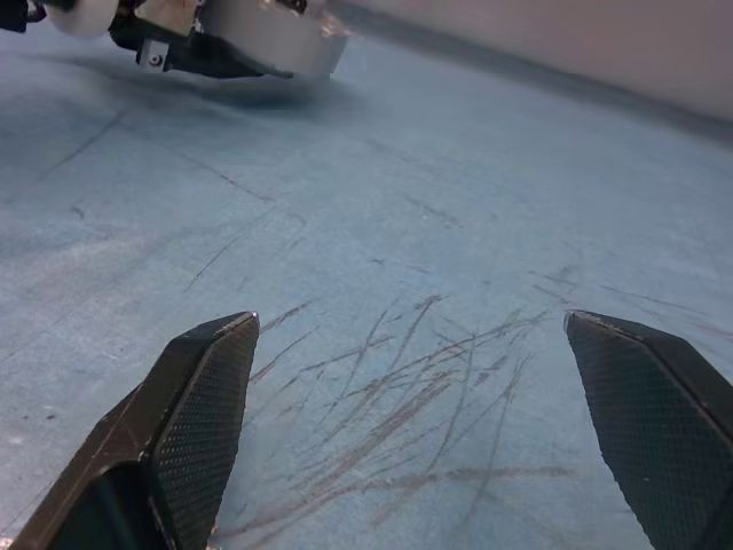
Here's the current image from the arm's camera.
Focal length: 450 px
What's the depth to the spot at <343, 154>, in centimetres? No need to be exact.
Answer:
I'd estimate 24 cm.
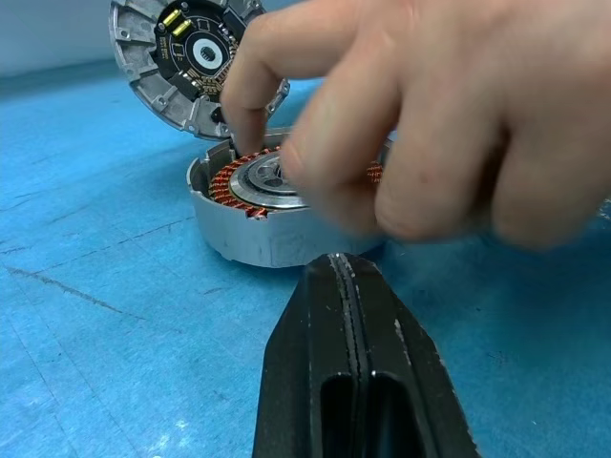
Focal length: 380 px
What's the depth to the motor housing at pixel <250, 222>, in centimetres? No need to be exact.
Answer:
I'd estimate 14 cm.
